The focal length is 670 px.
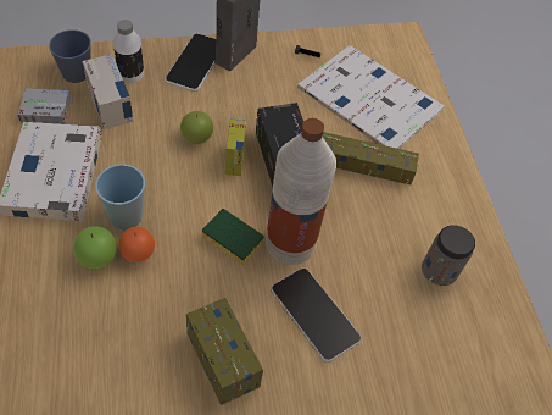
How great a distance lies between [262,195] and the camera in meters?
1.25

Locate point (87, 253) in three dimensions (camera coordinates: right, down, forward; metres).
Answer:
(-0.310, 0.075, 1.084)

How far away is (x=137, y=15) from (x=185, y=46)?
108.4 centimetres

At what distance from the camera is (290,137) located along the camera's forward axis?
1.24 metres

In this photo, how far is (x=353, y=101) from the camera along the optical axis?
1.38 metres

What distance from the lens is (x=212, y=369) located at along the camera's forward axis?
97.7 cm

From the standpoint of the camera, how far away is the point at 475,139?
7.224 ft

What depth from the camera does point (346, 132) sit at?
135.0cm

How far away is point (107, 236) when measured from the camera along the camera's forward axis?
43.49 inches

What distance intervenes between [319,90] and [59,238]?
60.2 cm

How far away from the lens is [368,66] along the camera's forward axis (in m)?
1.44

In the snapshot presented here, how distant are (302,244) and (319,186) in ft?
0.53

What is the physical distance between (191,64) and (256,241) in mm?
462

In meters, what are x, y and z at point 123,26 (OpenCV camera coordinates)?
(-0.296, -0.352, 1.285)

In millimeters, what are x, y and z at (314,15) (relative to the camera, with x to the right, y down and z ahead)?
(141, -701, 2483)

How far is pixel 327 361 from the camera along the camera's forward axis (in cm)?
107.6
